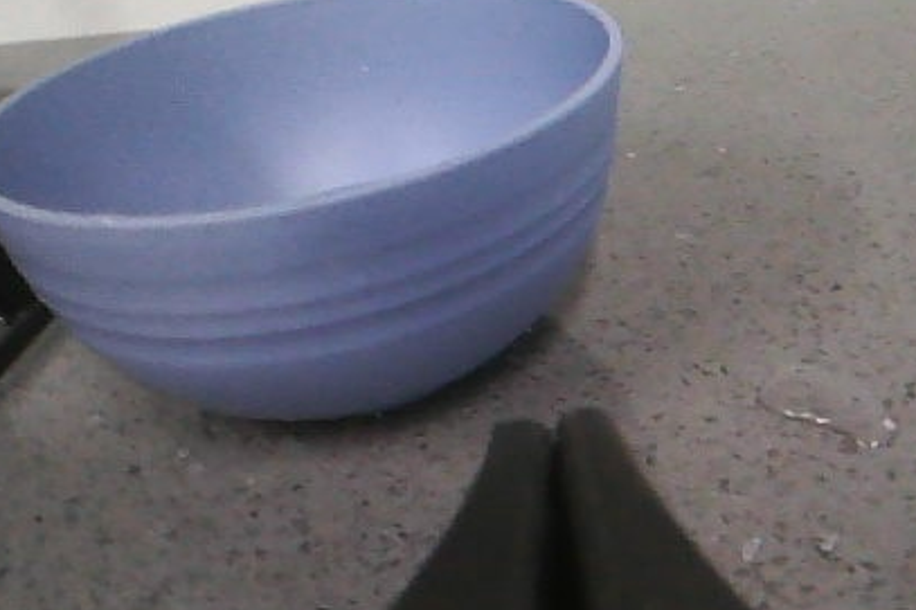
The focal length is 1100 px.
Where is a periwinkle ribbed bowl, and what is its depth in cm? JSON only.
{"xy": [295, 208], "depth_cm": 18.9}
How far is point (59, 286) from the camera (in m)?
0.21
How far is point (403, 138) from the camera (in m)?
0.32
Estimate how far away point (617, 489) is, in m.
0.10
